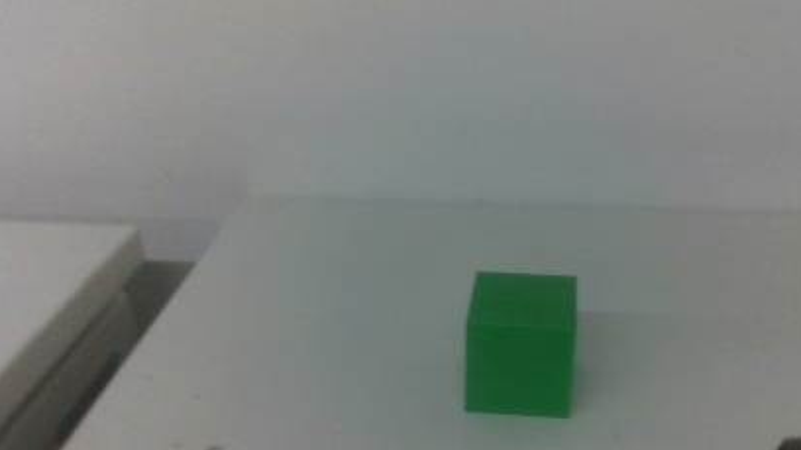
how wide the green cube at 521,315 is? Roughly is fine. I'd estimate 5 cm.
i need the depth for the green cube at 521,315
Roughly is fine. I'd say 41 cm.
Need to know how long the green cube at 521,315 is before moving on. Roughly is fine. I make the green cube at 521,315 about 7 cm.
